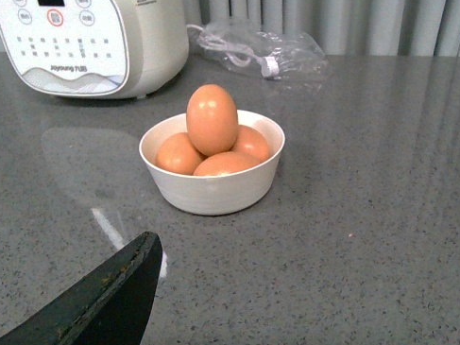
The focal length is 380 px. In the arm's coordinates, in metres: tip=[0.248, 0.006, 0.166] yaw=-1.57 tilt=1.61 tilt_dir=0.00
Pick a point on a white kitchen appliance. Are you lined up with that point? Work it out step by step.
White kitchen appliance: pixel (86, 14)
Going straight down, the gripper lands: below the image
Error right in the image ≈ -0.216 m
Error up in the image ≈ 0.361 m
Image right, in the arm's axes = (cos(yaw), sin(yaw)) = (cos(-1.57), sin(-1.57)) = (0.001, -1.000)
Image up, in the arm's axes = (-sin(yaw), cos(yaw)) = (1.000, 0.001)
Move = error right × image right + error up × image up = -0.216 × (0.001, -1.000) + 0.361 × (1.000, 0.001) = (0.361, 0.216) m
New position = tip + move = (0.248, 0.006) + (0.361, 0.216) = (0.609, 0.222) m
Distance to move = √(0.361² + 0.216²) = 0.421 m
Lined up (within 0.02 m)? 0.421 ≥ 0.02, so no
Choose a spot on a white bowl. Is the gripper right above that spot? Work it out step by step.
White bowl: pixel (213, 187)
Going straight down, the gripper lands: below the image
Error right in the image ≈ -0.054 m
Error up in the image ≈ 0.152 m
Image right, in the arm's axes = (cos(yaw), sin(yaw)) = (cos(-1.57), sin(-1.57)) = (0.001, -1.000)
Image up, in the arm's axes = (-sin(yaw), cos(yaw)) = (1.000, 0.001)
Move = error right × image right + error up × image up = -0.054 × (0.001, -1.000) + 0.152 × (1.000, 0.001) = (0.152, 0.054) m
New position = tip + move = (0.248, 0.006) + (0.152, 0.054) = (0.400, 0.060) m
Distance to move = √(0.152² + 0.054²) = 0.161 m
Lined up (within 0.02 m)? 0.161 ≥ 0.02, so no
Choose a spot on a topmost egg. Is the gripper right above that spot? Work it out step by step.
Topmost egg: pixel (212, 118)
Going straight down, the gripper lands: below the image
Error right in the image ≈ -0.058 m
Error up in the image ≈ 0.197 m
Image right, in the arm's axes = (cos(yaw), sin(yaw)) = (cos(-1.57), sin(-1.57)) = (0.001, -1.000)
Image up, in the arm's axes = (-sin(yaw), cos(yaw)) = (1.000, 0.001)
Move = error right × image right + error up × image up = -0.058 × (0.001, -1.000) + 0.197 × (1.000, 0.001) = (0.197, 0.058) m
New position = tip + move = (0.248, 0.006) + (0.197, 0.058) = (0.445, 0.064) m
Distance to move = √(0.197² + 0.058²) = 0.205 m
Lined up (within 0.02 m)? 0.205 ≥ 0.02, so no
